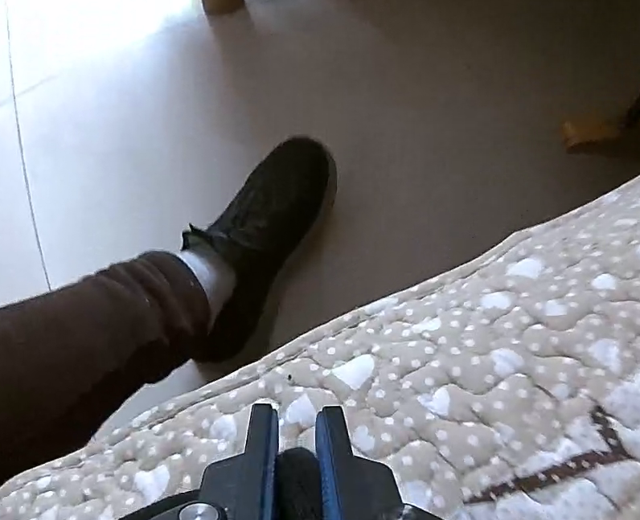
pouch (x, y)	no pouch visible
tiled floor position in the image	(104, 75)
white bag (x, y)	white bag not found
